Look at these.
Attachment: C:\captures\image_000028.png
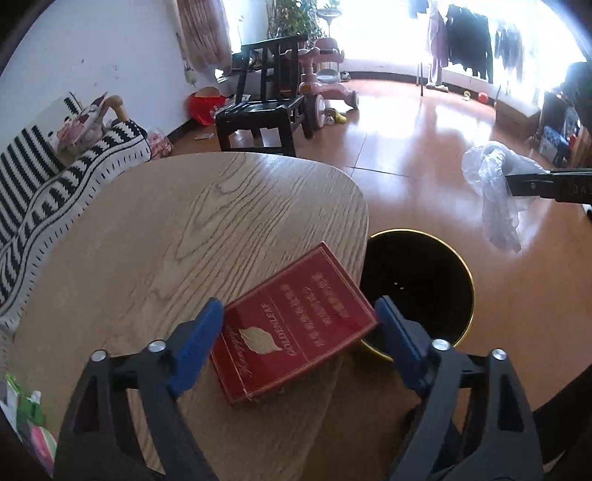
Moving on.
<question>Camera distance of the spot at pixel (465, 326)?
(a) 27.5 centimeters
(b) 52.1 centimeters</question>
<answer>a</answer>
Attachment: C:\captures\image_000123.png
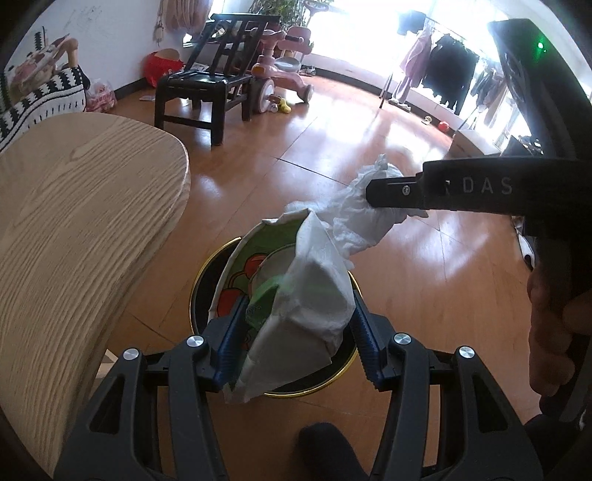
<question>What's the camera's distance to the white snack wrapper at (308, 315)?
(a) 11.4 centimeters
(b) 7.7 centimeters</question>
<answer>b</answer>
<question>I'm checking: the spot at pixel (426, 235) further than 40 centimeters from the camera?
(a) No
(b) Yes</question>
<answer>b</answer>
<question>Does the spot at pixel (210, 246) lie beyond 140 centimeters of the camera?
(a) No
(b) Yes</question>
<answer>a</answer>
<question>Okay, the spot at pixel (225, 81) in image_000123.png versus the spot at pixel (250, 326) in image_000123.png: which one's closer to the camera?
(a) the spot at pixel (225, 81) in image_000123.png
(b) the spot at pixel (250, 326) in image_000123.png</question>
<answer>b</answer>
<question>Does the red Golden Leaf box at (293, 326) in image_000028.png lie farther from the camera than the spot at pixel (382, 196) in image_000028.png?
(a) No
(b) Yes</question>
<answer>a</answer>
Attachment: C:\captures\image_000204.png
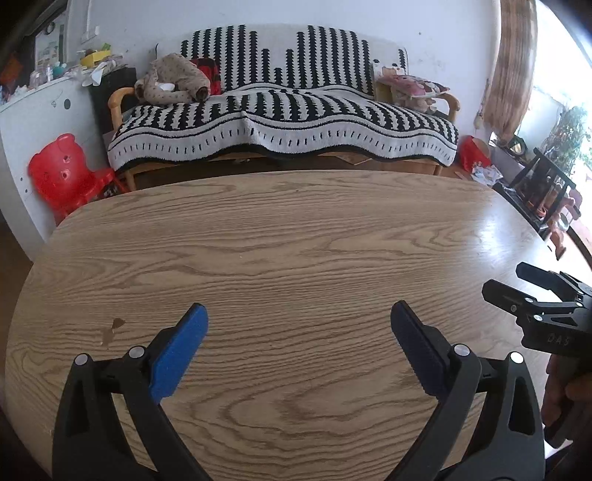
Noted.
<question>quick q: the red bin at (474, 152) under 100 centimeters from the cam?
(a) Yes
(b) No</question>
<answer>b</answer>
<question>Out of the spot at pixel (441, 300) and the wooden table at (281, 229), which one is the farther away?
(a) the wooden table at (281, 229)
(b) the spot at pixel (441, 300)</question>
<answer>a</answer>
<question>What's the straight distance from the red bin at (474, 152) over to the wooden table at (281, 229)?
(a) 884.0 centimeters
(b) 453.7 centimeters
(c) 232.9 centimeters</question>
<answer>c</answer>
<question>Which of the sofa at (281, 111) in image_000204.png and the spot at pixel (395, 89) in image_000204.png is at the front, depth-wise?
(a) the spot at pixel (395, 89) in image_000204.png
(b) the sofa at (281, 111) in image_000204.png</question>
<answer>b</answer>
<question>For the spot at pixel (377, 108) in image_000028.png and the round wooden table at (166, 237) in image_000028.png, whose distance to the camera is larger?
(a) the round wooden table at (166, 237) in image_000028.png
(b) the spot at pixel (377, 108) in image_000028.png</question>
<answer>b</answer>
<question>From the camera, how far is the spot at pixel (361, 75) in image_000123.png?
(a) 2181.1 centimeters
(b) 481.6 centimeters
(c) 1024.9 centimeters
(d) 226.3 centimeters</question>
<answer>d</answer>
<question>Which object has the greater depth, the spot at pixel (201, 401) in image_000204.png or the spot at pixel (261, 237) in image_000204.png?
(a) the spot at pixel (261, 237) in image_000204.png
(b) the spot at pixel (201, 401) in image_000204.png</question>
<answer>a</answer>
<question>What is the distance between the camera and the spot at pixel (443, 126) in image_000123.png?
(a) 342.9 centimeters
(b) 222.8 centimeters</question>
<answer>b</answer>
